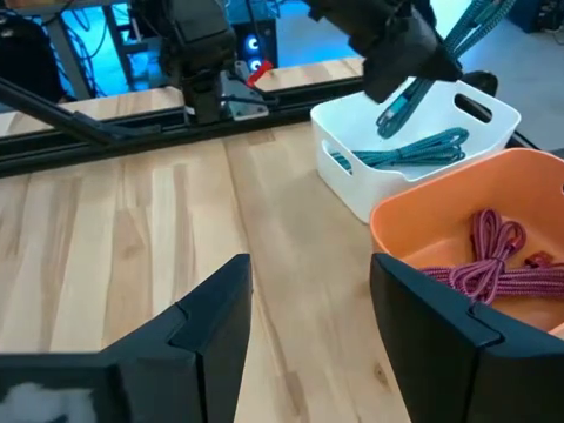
The distance separating the white bin at (344, 118) from the fingertips is 36.9 cm.
The orange bin at (516, 182) has a depth from the camera of 36.9 cm.
The horizontal offset in the image from the tool tip to the orange bin at (516, 182) is 21.5 cm to the right.
